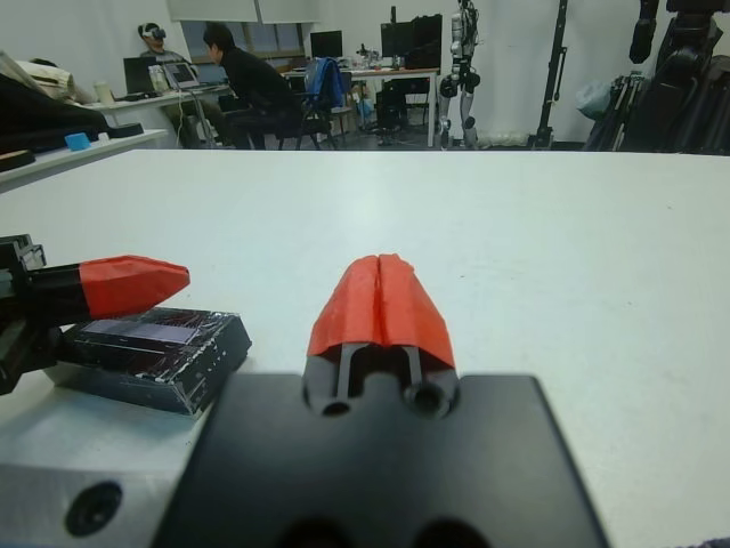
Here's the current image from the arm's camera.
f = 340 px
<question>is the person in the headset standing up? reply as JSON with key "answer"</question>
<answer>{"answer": "no"}</answer>
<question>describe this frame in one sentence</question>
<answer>A gripper with red-covered fingertips points out over a mostly bare white table, with a second red-tipped gripper and a scuffed black block at left, and two people seated at desks in a lab behind.</answer>
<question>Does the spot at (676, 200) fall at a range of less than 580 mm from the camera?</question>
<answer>yep</answer>
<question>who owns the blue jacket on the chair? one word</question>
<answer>Unknown</answer>
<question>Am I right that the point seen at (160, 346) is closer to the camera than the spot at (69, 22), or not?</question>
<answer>yep</answer>
